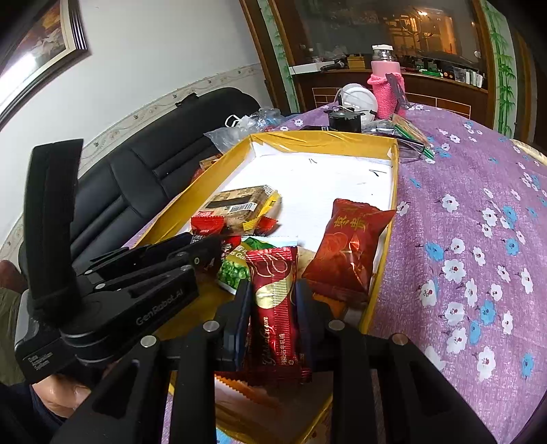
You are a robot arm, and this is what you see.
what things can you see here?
there's a yellow-rimmed bin of snack packets, a black gripper, a patterned tablecloth, a black padded seat, a pink bottle, a picture frame and part of someone's hand.
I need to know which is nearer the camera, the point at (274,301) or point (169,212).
point at (274,301)
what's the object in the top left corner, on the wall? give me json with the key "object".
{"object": "framed picture"}
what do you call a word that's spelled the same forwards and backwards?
it's called a palindrome, like "level".
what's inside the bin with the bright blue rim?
the bin's rim is actually yellow, and it has several colourful packets inside.
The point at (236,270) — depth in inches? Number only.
6.1
